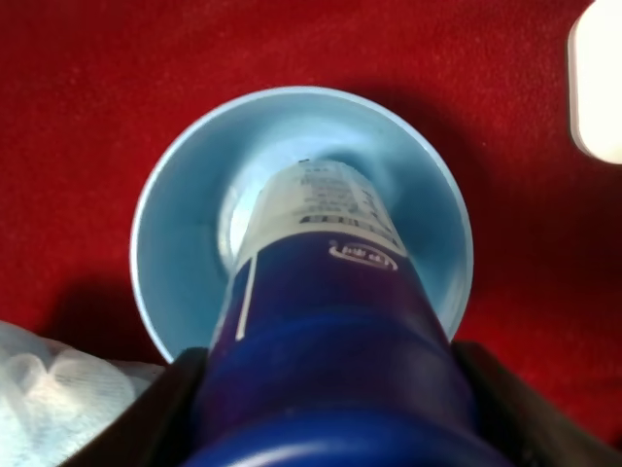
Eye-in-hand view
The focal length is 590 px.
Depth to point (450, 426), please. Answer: 72 millimetres, roughly.
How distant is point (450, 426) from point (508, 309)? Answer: About 187 millimetres apart.
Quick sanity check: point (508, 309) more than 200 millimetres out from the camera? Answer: Yes
